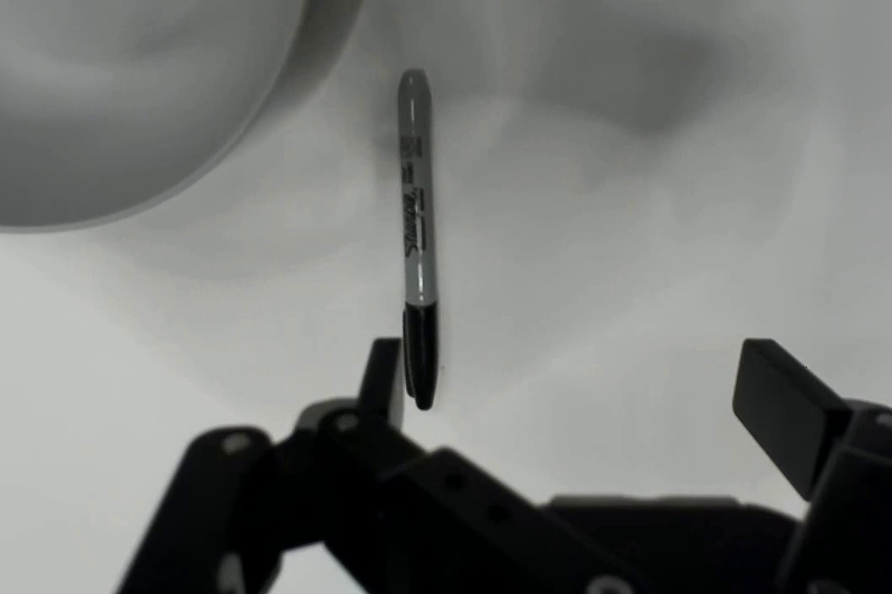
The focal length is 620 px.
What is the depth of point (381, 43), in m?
0.218
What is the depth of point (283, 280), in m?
0.253
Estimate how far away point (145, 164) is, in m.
0.192
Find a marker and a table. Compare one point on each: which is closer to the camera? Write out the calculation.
Marker: at (418, 231), depth ≈ 23.8 cm
Table: at (73, 425), depth ≈ 27.8 cm
Compare the depths: 23.8 < 27.8
Closer: marker
